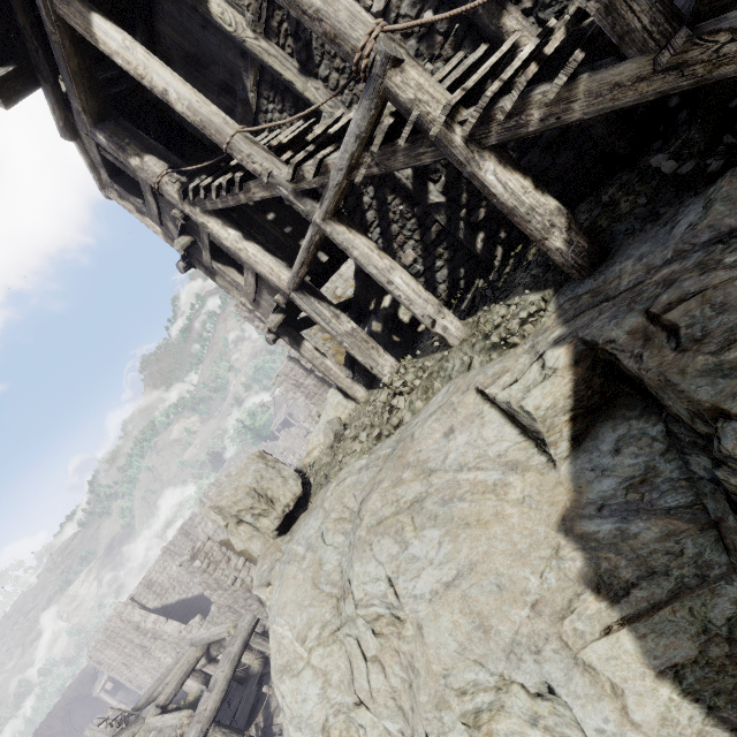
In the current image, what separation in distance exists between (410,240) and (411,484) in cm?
530

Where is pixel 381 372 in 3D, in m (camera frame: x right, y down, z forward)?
(0.29, 0.09, 8.07)

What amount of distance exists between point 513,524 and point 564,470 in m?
0.75

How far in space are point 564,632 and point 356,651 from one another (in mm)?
3376

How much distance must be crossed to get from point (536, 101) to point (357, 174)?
2.16m

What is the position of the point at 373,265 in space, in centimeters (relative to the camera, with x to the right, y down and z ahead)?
(8, -162, 581)

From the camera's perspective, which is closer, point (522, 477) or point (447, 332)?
point (522, 477)

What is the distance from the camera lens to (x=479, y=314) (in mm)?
6109

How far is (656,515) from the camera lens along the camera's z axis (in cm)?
289

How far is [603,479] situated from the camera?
3262 mm

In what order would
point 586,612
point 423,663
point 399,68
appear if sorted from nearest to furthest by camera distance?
1. point 586,612
2. point 399,68
3. point 423,663

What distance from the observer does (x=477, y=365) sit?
5363 millimetres

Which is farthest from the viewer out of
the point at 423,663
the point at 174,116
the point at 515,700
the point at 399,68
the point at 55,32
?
the point at 174,116

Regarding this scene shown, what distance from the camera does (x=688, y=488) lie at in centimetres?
282

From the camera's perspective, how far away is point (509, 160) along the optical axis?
3.84 meters

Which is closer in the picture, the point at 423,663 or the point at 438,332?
the point at 423,663

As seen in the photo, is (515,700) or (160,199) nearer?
(515,700)

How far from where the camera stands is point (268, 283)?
27.6 ft

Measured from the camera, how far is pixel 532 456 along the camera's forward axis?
3.87 m

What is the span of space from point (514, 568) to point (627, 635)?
3.11ft

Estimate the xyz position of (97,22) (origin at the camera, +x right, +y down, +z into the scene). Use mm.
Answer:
(-3881, -4952, 5273)

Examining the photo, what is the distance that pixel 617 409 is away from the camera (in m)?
3.44

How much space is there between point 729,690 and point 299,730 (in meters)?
5.92
